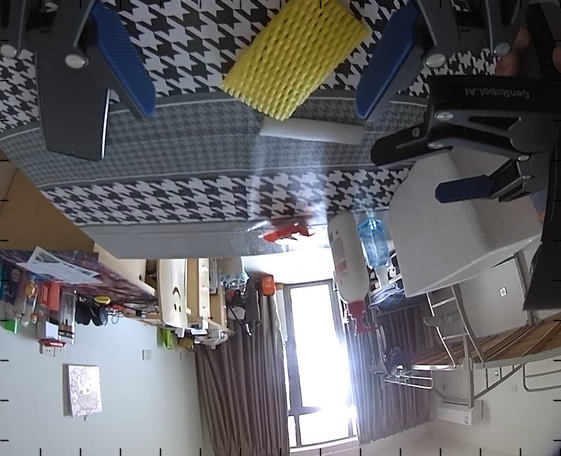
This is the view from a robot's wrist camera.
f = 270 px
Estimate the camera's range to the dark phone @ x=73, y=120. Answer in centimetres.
18.1 centimetres.

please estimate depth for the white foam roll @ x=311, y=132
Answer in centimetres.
25.1 centimetres.

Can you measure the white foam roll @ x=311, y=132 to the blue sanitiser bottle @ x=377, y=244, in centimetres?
29.2 centimetres.

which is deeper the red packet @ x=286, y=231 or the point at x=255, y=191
The red packet @ x=286, y=231.

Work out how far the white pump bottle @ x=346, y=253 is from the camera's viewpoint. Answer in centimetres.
41.0 centimetres.

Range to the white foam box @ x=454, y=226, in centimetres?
26.7 centimetres.

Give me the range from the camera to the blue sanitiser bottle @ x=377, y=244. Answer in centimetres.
47.1 centimetres.

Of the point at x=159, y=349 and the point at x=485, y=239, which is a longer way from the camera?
The point at x=159, y=349.

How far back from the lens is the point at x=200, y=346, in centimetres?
340.9 centimetres.

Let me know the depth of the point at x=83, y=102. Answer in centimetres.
16.7 centimetres.

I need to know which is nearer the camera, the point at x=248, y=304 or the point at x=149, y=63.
The point at x=149, y=63.

